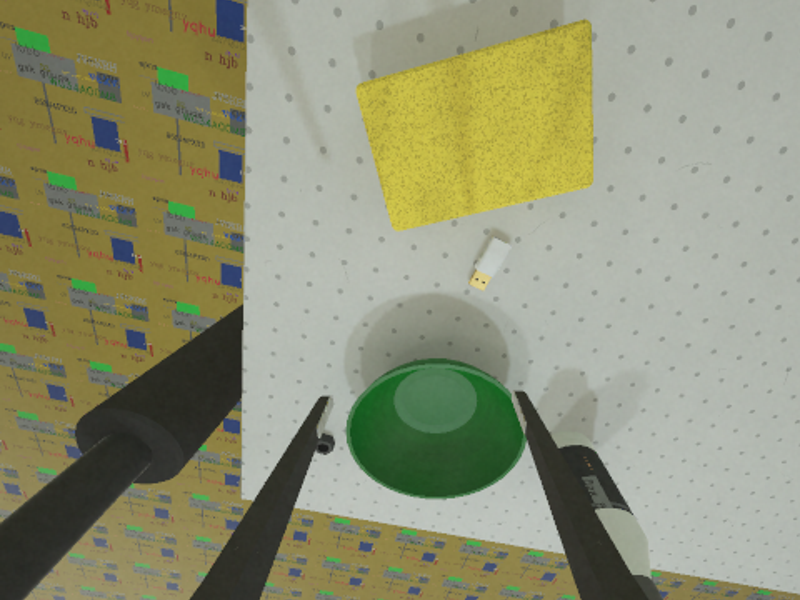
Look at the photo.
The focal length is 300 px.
The sponge: offset from the fingertips, in the hand frame in centimeters? Roughly is fine. Don't use digits.
Three centimetres right, ten centimetres up, eight centimetres forward
How far sideways must you move the gripper to be aligned with the bottle in centimeters? Roughly is fine. Don't use digits.
Thirteen centimetres right
Left or right of the claw is the plug?
Right
How far across, left or right, is the bowl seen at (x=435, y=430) from the jaws in centimeters? Roughly is fine. Don't use digits.
One centimetre right
Relative to the gripper's current aim, how far over and up or down is the nut in centimeters? Roughly is fine. Don't use digits.
Nine centimetres left, fourteen centimetres down
Find the distance between the bowl and the camera. I need it in centimeters. Roughly is fine. Don't use digits.
Twenty-seven centimetres
Would moving the gripper 10 centimetres in its pointing direction leave it still before the bottle? Reply YES or NO.
NO
Determine if the end effector, advanced 22 centimetres along its pointing direction, would still be short of the nut. Reply YES or NO.
NO
